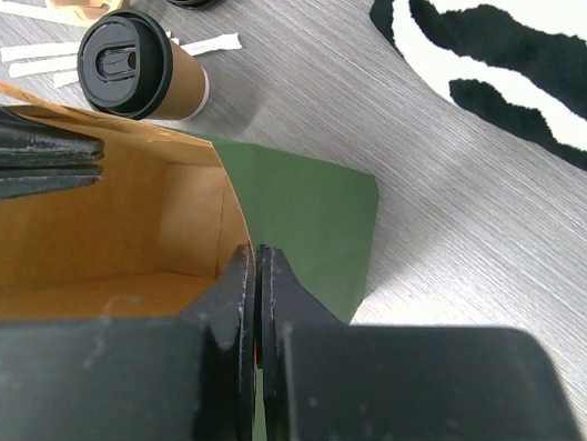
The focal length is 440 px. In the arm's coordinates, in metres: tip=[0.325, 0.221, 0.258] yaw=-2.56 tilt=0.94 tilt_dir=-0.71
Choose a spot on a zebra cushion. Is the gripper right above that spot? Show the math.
Zebra cushion: pixel (508, 23)
Going straight down, the gripper lands at: (362, 229)
Gap right in the picture ≈ 0.102 m
Gap up in the picture ≈ 0.137 m
Picture right, in the arm's axes = (cos(yaw), sin(yaw)) = (cos(-2.56), sin(-2.56)) = (-0.836, -0.549)
Picture up, in the arm's axes = (-sin(yaw), cos(yaw)) = (0.549, -0.836)
Move = gap right × picture right + gap up × picture up = 0.102 × (-0.836, -0.549) + 0.137 × (0.549, -0.836) = (-0.010, -0.171) m
Goal = tip + move = (0.325, 0.221) + (-0.010, -0.171) = (0.315, 0.050) m
Length of the move = √((-0.010)² + (-0.171)²) = 0.171 m
Lined up (within 0.02 m)? 0.171 ≥ 0.02, so no
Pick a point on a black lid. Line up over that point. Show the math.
Black lid: pixel (124, 51)
Going straight down, the gripper lands at: (362, 229)
Gap right in the picture ≈ -0.168 m
Gap up in the picture ≈ 0.137 m
Picture right, in the arm's axes = (cos(yaw), sin(yaw)) = (cos(-2.56), sin(-2.56)) = (-0.836, -0.549)
Picture up, in the arm's axes = (-sin(yaw), cos(yaw)) = (0.549, -0.836)
Move = gap right × picture right + gap up × picture up = -0.168 × (-0.836, -0.549) + 0.137 × (0.549, -0.836) = (0.216, -0.022) m
Goal = tip + move = (0.325, 0.221) + (0.216, -0.022) = (0.541, 0.199) m
Length of the move = √(0.216² + (-0.022)²) = 0.217 m
Lined up before moving (within 0.02 m)? 0.217 ≥ 0.02, so no
